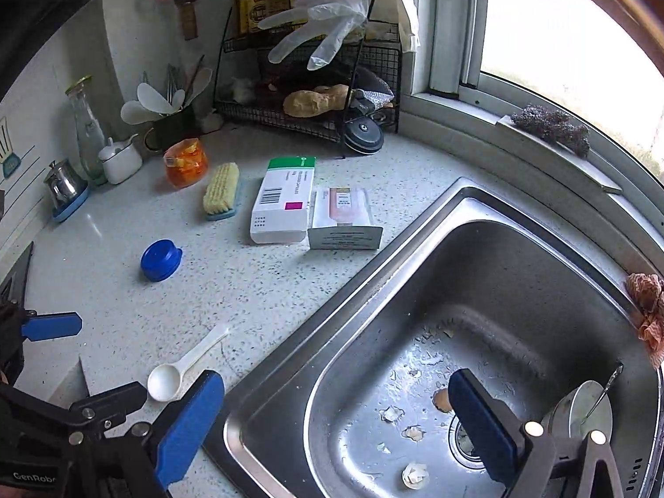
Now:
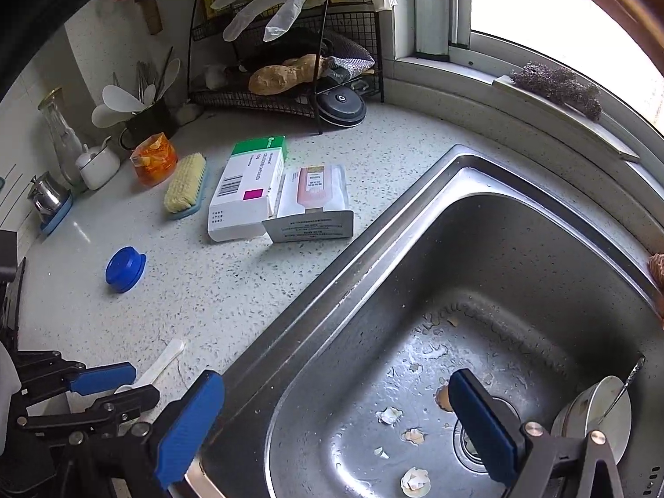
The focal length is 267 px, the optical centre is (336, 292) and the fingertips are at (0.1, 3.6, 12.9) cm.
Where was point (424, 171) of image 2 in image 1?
[434, 199]
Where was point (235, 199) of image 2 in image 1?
[277, 208]
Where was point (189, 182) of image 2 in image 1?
[227, 188]
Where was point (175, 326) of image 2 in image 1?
[218, 313]
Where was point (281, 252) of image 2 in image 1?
[318, 257]
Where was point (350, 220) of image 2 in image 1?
[379, 235]
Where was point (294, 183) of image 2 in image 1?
[325, 200]
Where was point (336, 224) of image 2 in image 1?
[367, 237]
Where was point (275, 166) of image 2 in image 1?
[310, 184]
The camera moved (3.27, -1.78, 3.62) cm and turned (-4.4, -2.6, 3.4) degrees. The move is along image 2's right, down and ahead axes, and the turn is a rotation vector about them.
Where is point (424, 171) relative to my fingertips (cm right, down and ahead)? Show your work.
Same point in image 1: (434, 199)
Lens distortion: noticeable, but triangulation still works here
Corrected for the turn = (434, 199) rotated by (4.4, 2.6, -3.4) degrees = (445, 167)
Disparity in x = 445 - 424 = 21 px
Pixels from centre = 445 - 336 = 109 px
Depth = (focal length * move right - pixels from centre * move ahead) / disparity = (267 * 3.27 - 109 * 3.62) / 21 = (873.09 - 394.58) / 21 = 478.51 / 21 = 22.8 cm
Right of the camera ~ 8.4 cm
Down from the camera ~ -11.6 cm
Offset = (right, down, depth) - fingertips = (8.4, -11.6, 22.8) - (0.1, 3.6, 12.9) = (8.3, -15.2, 9.9) cm
Between the fingers? no
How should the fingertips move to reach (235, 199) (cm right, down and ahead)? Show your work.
Same point in image 1: (277, 208)
Lens distortion: too large to triangulate
Depth by eye ~ 19.8 cm
Right of the camera ~ -8.3 cm
Down from the camera ~ -7.6 cm
Offset = (right, down, depth) - fingertips = (-8.3, -7.6, 19.8) - (0.1, 3.6, 12.9) = (-8.4, -11.2, 6.9) cm
Between the fingers? no
